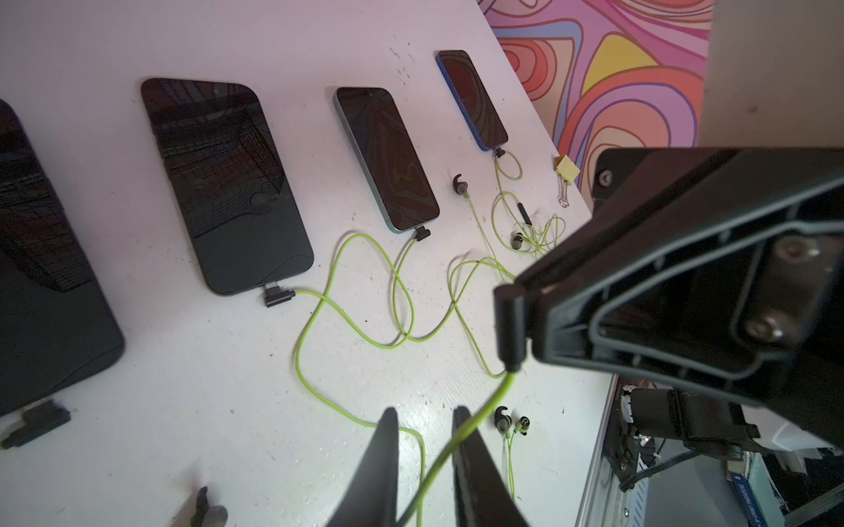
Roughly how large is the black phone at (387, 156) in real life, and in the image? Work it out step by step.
Physical size ≈ 14.8 cm
Edges: (358, 87), (417, 225)
Apparent size = √((417 − 358)² + (225 − 87)²) = 150 px
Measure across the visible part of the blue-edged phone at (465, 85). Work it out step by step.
Physical size ≈ 15.0 cm
Edges: (448, 50), (496, 146)
Apparent size = √((496 − 448)² + (146 − 50)²) = 107 px
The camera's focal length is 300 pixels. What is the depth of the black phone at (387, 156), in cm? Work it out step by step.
Depth = focal length × physical size ÷ apparent size = 300 × 14.8 ÷ 150 = 29.6 cm
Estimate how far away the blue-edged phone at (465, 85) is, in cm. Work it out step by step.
Depth = focal length × physical size ÷ apparent size = 300 × 15.0 ÷ 107 = 42.1 cm
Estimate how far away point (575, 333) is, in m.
0.072
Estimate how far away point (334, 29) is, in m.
0.322
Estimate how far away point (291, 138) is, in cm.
25.7
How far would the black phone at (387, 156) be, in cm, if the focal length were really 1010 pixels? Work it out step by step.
Depth = focal length × physical size ÷ apparent size = 1010 × 14.8 ÷ 150 = 99.7 cm
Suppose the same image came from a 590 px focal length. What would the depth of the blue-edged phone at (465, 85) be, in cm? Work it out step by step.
Depth = focal length × physical size ÷ apparent size = 590 × 15.0 ÷ 107 = 82.7 cm
